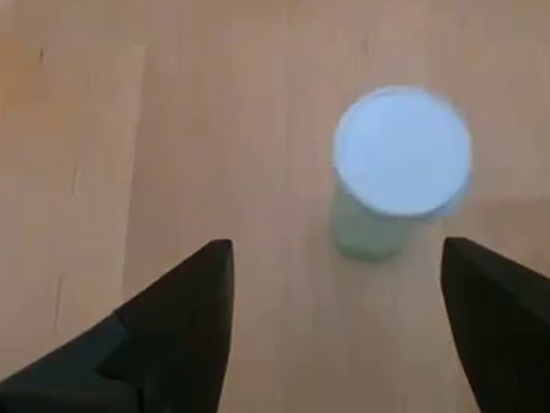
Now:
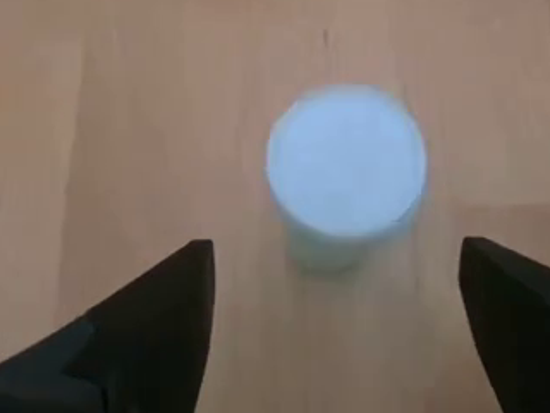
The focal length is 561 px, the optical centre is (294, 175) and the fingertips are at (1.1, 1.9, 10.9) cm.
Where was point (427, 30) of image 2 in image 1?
[457, 36]
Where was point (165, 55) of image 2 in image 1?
[218, 62]
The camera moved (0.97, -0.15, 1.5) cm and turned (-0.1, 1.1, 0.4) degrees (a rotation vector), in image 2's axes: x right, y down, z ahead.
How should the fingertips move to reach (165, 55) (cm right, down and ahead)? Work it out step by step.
Same point in image 1: (218, 62)
Lens distortion: small
With the camera's turn undone = (218, 62) rotated by (0.1, -1.1, -0.4) degrees = (206, 61)
Disparity in x = 206 − 165 = 41 px
Pixels from centre = 206 − 294 = -88 px
Depth = (focal length × move right − pixels from centre × move ahead) / disparity = (561 × 0.97 − (-88) × 1.5) / 41 = (544.17 − (-132)) / 41 = 676.17 / 41 = 16.5 cm
Right of the camera = (x − centre x) × depth / focal length = (165 − 294) × 16.5 / 561 = -3.8 cm
Down from the camera = (y − centre y) × depth / focal length = (55 − 175) × 16.5 / 561 = -3.5 cm
From the fingertips = (right, down, depth) − fingertips = (-3.8, -3.5, 16.5) − (1.1, 1.9, 10.9) = (-4.9, -5.4, 5.6) cm
Between the fingers? no
